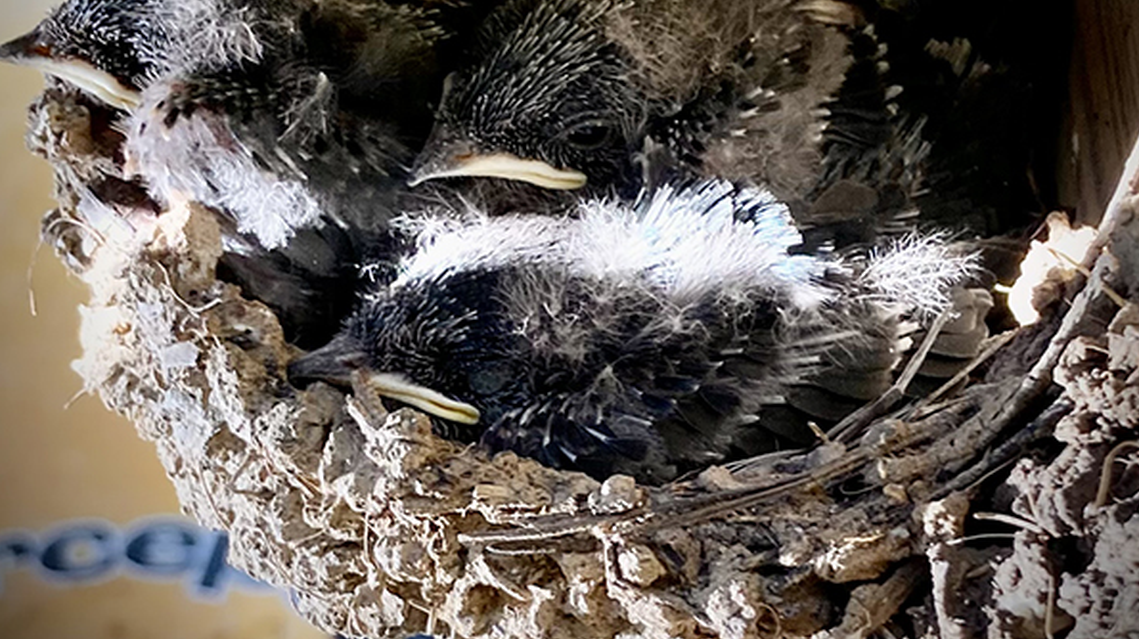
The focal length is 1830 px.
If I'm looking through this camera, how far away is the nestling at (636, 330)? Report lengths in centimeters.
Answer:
22.3
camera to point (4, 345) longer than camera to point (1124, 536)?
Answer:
yes
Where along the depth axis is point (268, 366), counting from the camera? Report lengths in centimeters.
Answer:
22.5
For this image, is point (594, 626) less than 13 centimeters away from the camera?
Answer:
no
